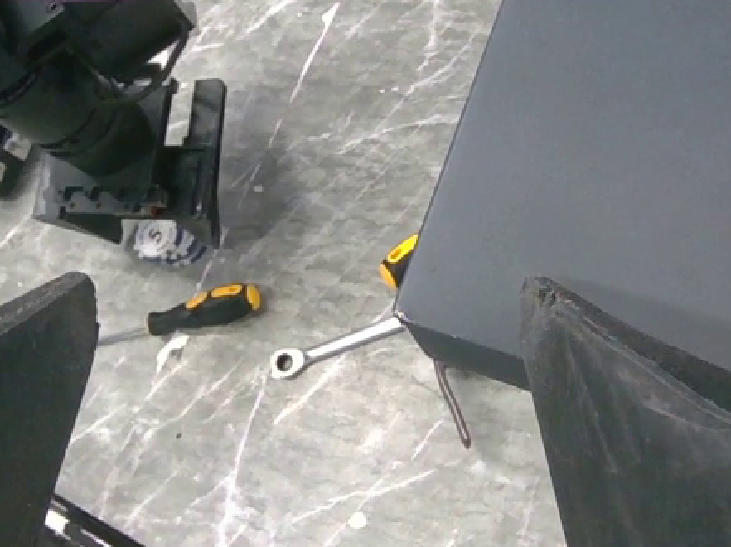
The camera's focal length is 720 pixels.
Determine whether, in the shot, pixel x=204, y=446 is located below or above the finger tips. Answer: below
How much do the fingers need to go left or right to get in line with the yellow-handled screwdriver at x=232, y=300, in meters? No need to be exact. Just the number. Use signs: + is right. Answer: -0.06
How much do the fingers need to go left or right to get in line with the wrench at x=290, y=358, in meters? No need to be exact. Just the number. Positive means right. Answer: -0.02
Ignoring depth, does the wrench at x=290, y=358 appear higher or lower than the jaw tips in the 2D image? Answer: lower
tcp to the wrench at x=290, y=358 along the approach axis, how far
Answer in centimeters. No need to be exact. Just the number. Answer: 15
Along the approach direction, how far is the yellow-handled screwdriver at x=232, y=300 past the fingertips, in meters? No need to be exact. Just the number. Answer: 0.18
